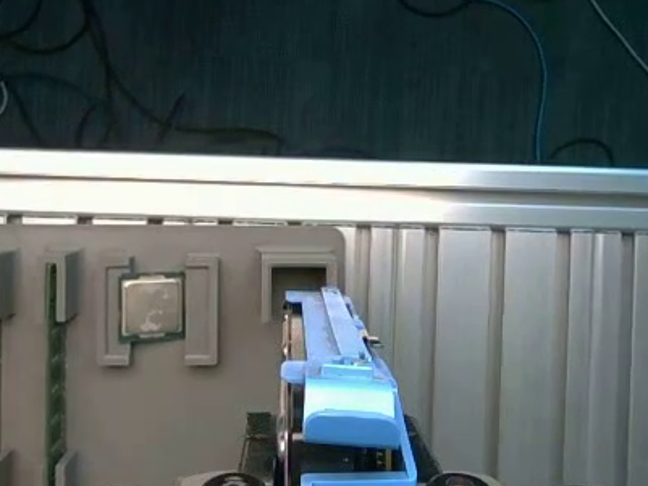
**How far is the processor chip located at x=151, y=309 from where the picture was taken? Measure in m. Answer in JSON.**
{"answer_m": 0.349}

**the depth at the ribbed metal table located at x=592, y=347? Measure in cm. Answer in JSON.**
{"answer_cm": 37.9}

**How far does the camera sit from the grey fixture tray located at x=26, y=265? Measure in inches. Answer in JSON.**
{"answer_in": 13.9}

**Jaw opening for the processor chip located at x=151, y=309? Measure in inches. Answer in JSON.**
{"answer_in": 1.3}

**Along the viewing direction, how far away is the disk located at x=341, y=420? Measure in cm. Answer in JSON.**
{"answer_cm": 12.4}

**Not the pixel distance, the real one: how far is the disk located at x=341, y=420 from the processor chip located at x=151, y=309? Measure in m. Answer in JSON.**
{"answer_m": 0.243}

